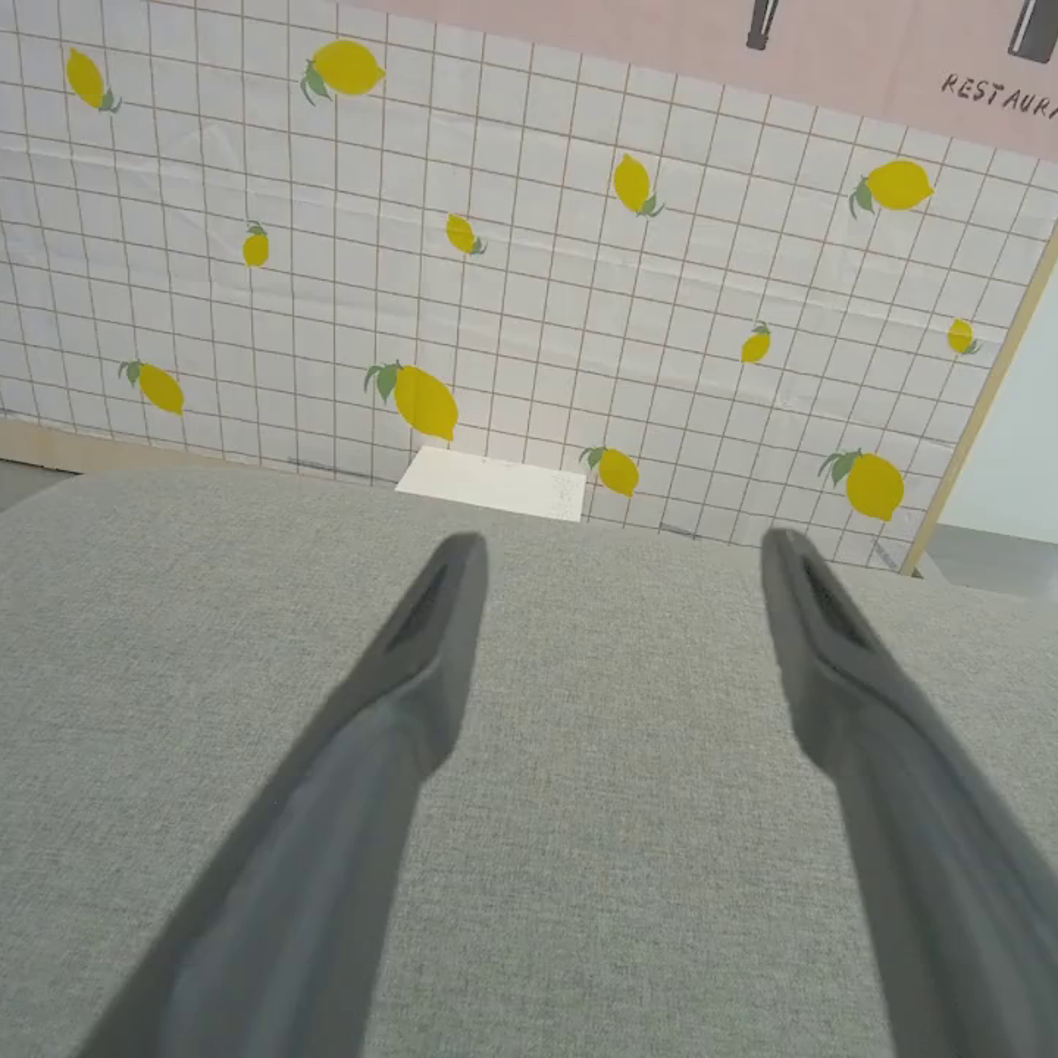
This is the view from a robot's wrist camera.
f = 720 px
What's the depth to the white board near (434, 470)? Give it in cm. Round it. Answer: 90
